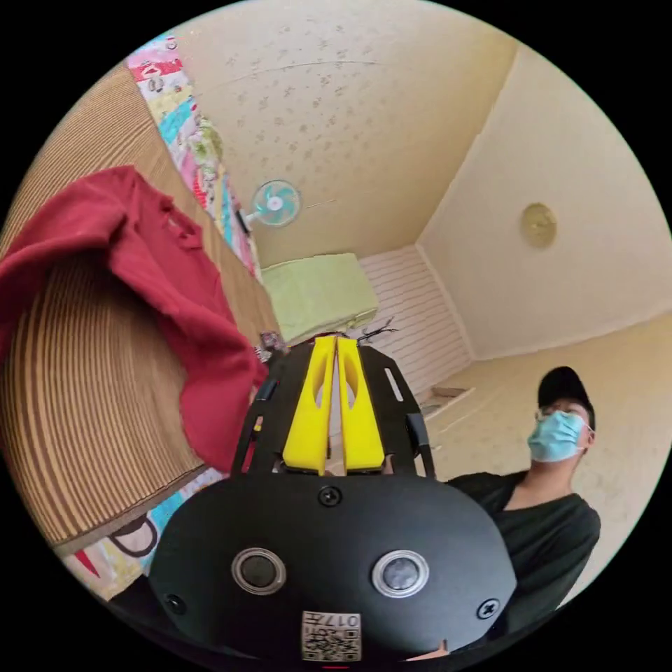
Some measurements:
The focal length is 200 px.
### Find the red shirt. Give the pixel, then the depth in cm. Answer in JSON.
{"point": [175, 280], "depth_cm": 36}

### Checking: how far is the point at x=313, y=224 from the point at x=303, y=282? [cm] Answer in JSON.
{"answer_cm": 79}

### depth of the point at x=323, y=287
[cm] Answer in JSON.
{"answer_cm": 267}

